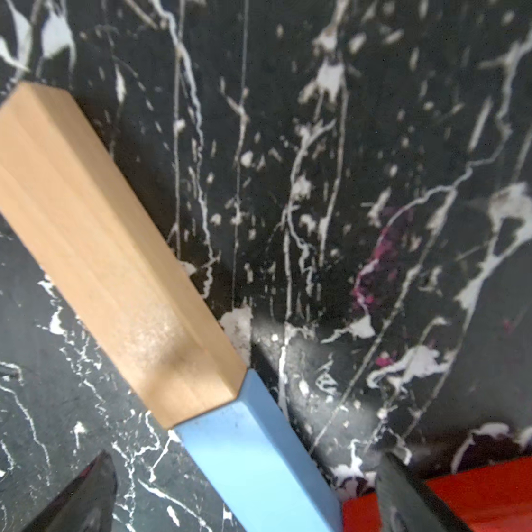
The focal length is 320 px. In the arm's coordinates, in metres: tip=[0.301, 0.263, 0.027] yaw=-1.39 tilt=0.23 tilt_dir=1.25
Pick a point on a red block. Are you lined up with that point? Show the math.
Red block: at (512, 500)
Where the gripper would land: (251, 464)
Error right in the image ≈ 0.072 m
Error up in the image ≈ 0.002 m
Image right, in the arm's axes = (cos(yaw), sin(yaw)) = (cos(-1.39), sin(-1.39)) = (0.180, -0.984)
Image up, in the arm's axes = (-sin(yaw), cos(yaw)) = (0.984, 0.180)
Move = error right × image right + error up × image up = 0.072 × (0.180, -0.984) + 0.002 × (0.984, 0.180) = (0.015, -0.070) m
Target = tip + move = (0.301, 0.263) + (0.015, -0.070) = (0.316, 0.193) m
Distance to move = √(0.015² + (-0.070)²) = 0.072 m
Lined up (within 0.02 m)? 0.072 ≥ 0.02, so no
